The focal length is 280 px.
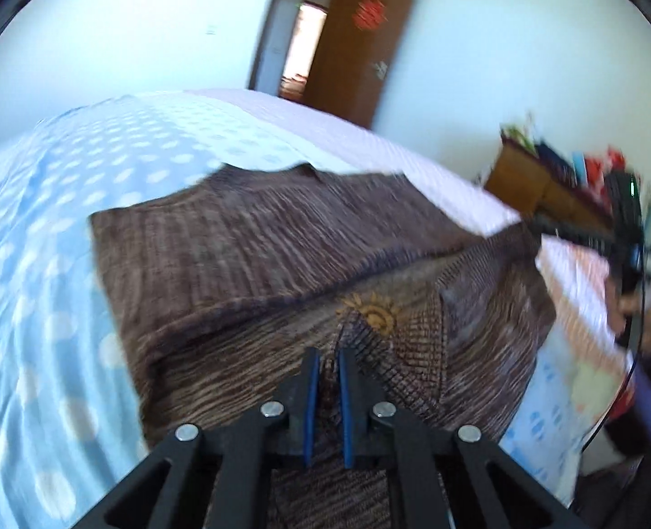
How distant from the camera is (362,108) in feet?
7.28

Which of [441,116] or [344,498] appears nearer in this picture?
[344,498]

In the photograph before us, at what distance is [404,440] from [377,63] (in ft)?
8.71

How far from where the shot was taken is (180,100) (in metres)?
0.73

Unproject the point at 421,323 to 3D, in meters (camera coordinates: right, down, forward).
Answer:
(0.070, 0.042, 0.188)

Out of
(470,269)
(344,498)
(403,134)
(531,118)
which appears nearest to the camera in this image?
(344,498)

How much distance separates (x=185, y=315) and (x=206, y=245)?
0.264 feet

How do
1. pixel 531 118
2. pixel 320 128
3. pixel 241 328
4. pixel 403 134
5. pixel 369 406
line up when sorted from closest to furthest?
pixel 369 406
pixel 241 328
pixel 320 128
pixel 531 118
pixel 403 134

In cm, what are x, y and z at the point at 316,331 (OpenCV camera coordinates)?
(-0.6, 4.4, 18.1)

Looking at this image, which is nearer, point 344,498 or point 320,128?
point 344,498

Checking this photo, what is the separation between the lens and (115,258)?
7.33 inches

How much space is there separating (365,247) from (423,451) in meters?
0.22

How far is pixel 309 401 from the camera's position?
0.08 m

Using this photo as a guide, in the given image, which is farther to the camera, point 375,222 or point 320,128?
point 320,128

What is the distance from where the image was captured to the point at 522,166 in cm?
110.9

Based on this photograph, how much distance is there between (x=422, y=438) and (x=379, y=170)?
0.52m

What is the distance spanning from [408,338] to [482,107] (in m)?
2.18

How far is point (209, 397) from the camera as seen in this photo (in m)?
0.13

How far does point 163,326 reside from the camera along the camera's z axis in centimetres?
14.6

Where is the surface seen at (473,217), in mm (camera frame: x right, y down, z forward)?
(286, -96, 476)

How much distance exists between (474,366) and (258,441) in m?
0.17

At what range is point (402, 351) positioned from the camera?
16.9 cm

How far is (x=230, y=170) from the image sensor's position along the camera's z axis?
0.33 m
